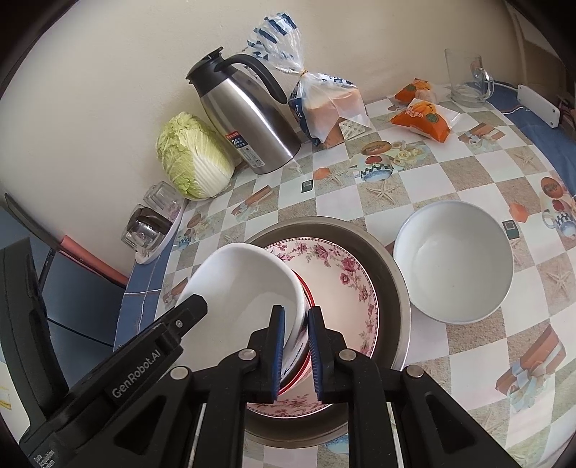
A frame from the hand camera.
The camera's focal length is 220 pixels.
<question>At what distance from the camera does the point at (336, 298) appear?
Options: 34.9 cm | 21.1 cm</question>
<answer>21.1 cm</answer>
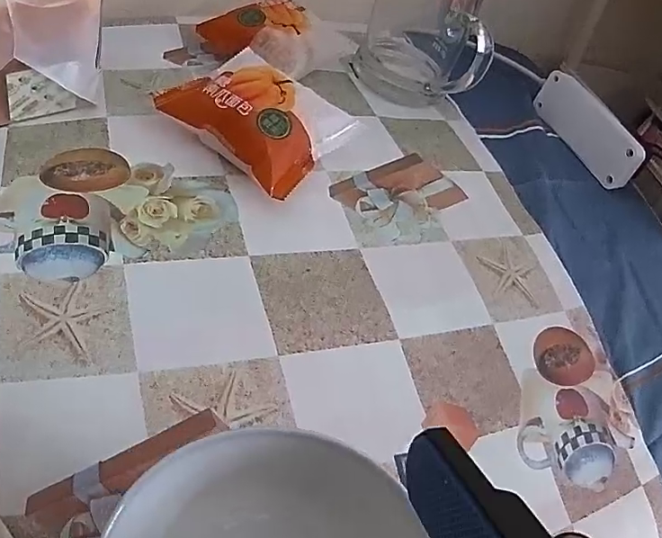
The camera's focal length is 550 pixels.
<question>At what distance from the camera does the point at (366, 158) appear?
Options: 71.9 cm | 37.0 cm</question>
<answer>37.0 cm</answer>
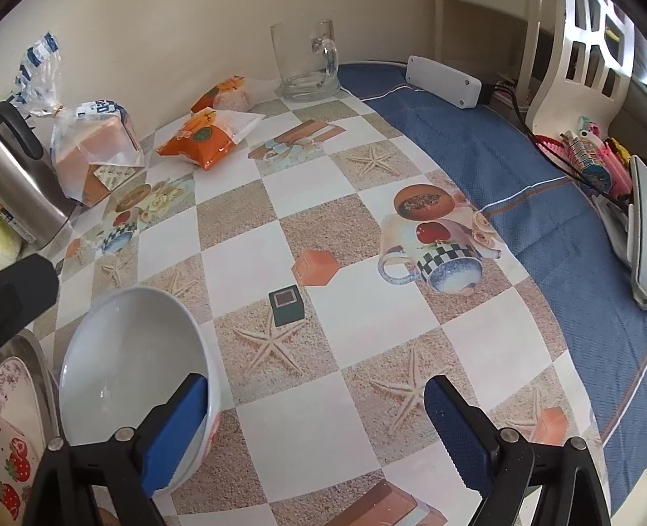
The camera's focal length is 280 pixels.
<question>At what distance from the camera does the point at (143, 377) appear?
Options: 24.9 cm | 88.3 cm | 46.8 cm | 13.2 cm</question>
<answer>13.2 cm</answer>
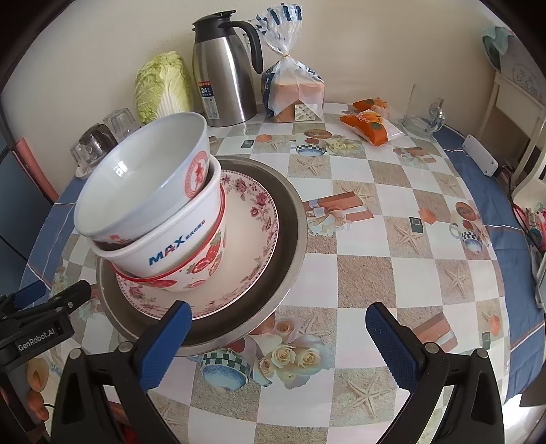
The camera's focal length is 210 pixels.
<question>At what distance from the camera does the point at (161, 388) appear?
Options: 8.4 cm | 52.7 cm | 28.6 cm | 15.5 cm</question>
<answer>15.5 cm</answer>
